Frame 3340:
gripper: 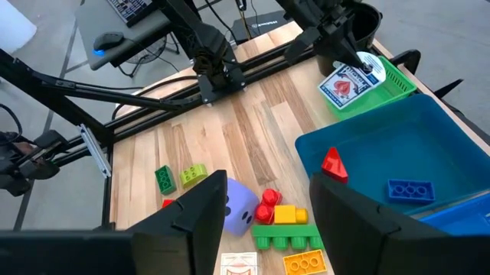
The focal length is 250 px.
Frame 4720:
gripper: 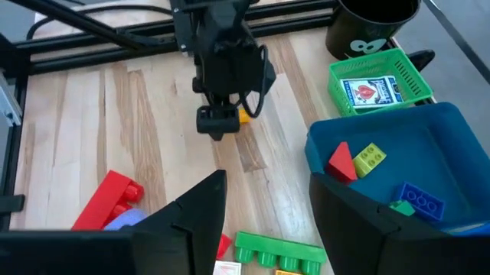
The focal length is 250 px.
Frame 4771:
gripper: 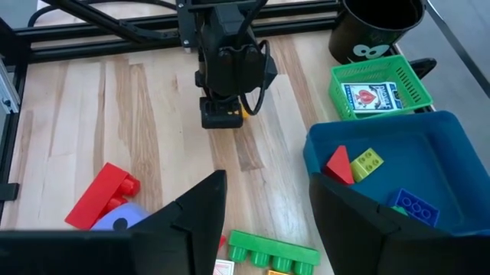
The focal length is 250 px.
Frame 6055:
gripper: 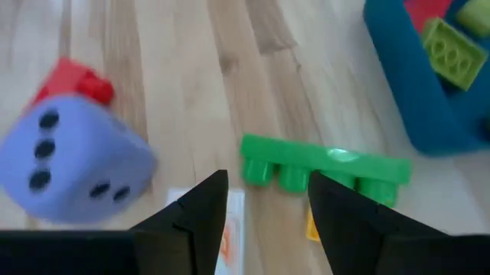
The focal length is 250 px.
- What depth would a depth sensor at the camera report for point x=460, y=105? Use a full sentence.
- From where the picture was taken, point x=460, y=105 is about 21.3 centimetres away.
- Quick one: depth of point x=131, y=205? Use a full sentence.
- From the viewpoint of this photo, point x=131, y=205 is 23.4 centimetres away.
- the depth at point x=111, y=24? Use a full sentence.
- Looking through the camera, point x=111, y=24 is about 30.5 centimetres away.
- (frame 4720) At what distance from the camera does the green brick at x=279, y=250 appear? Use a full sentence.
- The camera's distance to the green brick at x=279, y=250 comes out to 34.3 centimetres.
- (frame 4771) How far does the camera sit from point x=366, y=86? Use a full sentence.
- Point x=366, y=86 appears at a camera distance of 47.3 centimetres.
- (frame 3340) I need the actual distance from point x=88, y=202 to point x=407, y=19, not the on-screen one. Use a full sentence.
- The segment joining point x=88, y=202 and point x=407, y=19 has a length of 262.0 centimetres.
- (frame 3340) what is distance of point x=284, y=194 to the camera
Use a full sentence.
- The camera's distance to point x=284, y=194 comes out to 49.1 centimetres.
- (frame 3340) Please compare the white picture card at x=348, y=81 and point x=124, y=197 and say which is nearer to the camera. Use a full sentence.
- When the white picture card at x=348, y=81 and point x=124, y=197 are compared by distance to the camera, the closer is the white picture card at x=348, y=81.
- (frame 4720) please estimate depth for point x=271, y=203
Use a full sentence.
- The depth at point x=271, y=203 is 39.5 centimetres.
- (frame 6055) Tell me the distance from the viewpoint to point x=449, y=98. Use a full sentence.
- Seen from the camera, point x=449, y=98 lies at a depth of 21.6 centimetres.
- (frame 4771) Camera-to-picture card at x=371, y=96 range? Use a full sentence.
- The camera's distance to the picture card at x=371, y=96 comes out to 46.5 centimetres.
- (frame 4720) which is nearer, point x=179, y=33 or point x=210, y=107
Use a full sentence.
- In the depth comparison of point x=179, y=33 and point x=210, y=107, the closer one is point x=210, y=107.
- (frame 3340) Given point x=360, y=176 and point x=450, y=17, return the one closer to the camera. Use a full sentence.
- Comparing point x=360, y=176 and point x=450, y=17, the smaller distance from the camera belongs to point x=360, y=176.
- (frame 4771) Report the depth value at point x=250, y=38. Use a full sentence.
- The estimated depth of point x=250, y=38 from the camera is 24.0 centimetres.
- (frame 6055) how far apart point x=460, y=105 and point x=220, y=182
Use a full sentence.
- Between point x=460, y=105 and point x=220, y=182, the distance is 23.5 centimetres.
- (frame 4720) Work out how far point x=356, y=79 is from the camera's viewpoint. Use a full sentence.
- The estimated depth of point x=356, y=79 from the camera is 47.3 centimetres.
